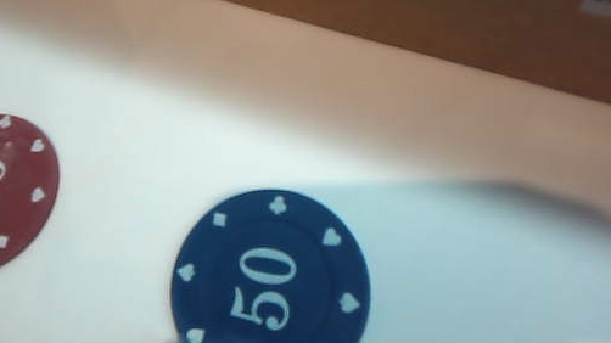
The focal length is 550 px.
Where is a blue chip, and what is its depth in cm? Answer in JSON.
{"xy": [272, 287], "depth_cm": 10.8}
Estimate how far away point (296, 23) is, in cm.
12.9
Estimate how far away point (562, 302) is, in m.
0.096
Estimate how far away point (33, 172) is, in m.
0.130
